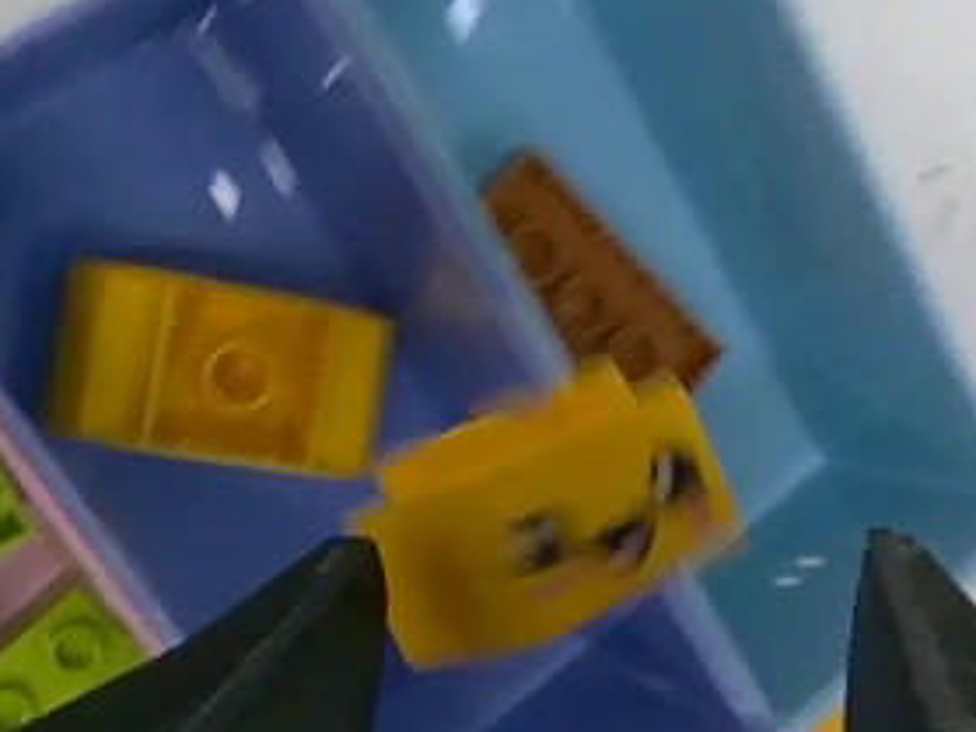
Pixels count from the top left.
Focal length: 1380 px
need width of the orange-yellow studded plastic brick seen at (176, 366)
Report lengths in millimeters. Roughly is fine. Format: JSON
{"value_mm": 32}
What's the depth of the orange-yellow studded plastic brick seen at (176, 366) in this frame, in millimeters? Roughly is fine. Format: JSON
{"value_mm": 247}
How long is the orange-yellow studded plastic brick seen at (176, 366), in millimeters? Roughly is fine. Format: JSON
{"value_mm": 59}
